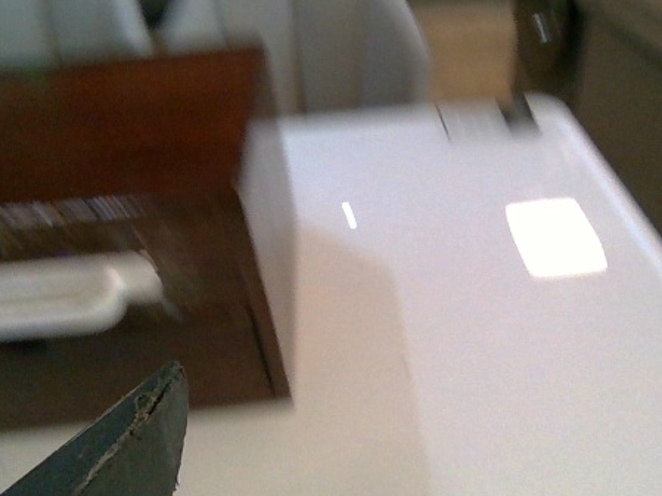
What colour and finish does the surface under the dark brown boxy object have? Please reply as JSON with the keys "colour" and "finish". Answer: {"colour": "white", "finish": "glossy"}
Work out how far the spot at (31, 295) is from pixel (244, 374). (in mm) Tell me briefly. Answer: Looks like 166 millimeters.
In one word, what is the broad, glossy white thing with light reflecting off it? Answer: Table
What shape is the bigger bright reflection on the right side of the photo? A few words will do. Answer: Roughly square, slightly slanted
What's the depth to pixel (25, 259) (mm)? Tell me briefly. Answer: The depth is 372 millimeters.
Would you say the spot at (31, 295) sits under 500 millimeters away from the camera? (yes/no) Answer: yes
